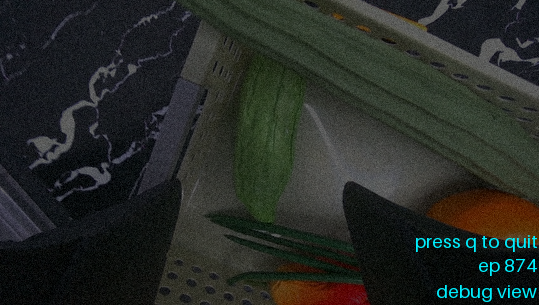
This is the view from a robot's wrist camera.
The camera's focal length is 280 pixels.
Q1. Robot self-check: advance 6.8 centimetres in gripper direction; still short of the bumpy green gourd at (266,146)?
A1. nope

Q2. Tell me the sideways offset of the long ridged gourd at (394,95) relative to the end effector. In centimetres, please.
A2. 6.5 centimetres right

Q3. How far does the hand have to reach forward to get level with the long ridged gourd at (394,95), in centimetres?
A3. 2.5 centimetres

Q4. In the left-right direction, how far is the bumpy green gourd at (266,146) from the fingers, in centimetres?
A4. 0.4 centimetres right

